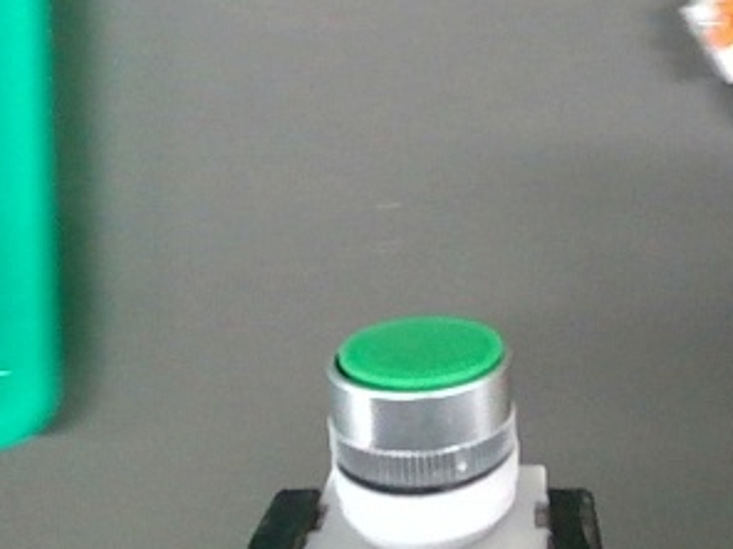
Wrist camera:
Distance of the green-capped button @ x=419, y=461 from the lens, in centimeters? Leave out the unit.

13.9

Tell me which of pixel x=55, y=493 and pixel x=659, y=275 is more distant from the lens.

pixel x=55, y=493

camera to pixel x=595, y=297 distance pls
Use centimeters. Leave out the unit.

43.3

Distance of pixel x=442, y=21 from the lens, in centimeters? Leave out the unit.

39.5

distance camera pixel x=602, y=441
Use centimeters. Leave out the unit.

46.0

Please estimate how far the green-capped button @ x=419, y=461 lies from pixel x=647, y=263. Use centimeters. Leave out the unit.

31.0

